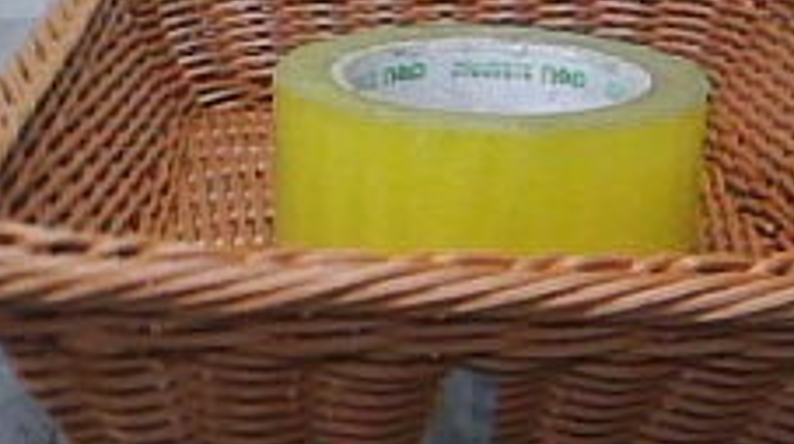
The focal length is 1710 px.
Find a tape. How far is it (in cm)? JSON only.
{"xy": [487, 145], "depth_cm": 38.7}
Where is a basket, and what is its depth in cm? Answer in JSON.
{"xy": [540, 375], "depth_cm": 30.7}
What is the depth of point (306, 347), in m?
0.300
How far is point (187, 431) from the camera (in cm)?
31.8
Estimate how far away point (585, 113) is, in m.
0.401
